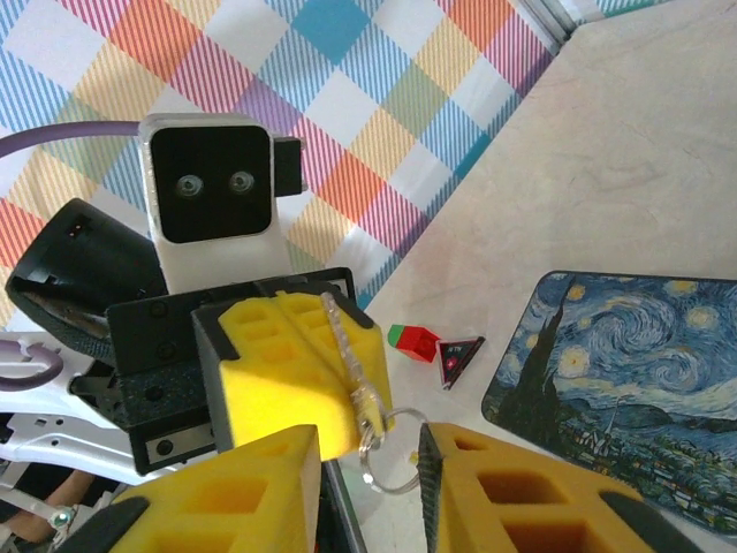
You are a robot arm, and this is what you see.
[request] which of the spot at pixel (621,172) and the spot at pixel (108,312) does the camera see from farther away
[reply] the spot at pixel (621,172)
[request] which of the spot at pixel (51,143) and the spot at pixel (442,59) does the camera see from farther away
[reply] the spot at pixel (442,59)
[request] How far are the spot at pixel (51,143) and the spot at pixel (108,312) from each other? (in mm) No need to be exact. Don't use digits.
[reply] six hundred seven millimetres
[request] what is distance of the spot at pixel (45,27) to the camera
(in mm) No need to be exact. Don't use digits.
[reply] five hundred seventy millimetres
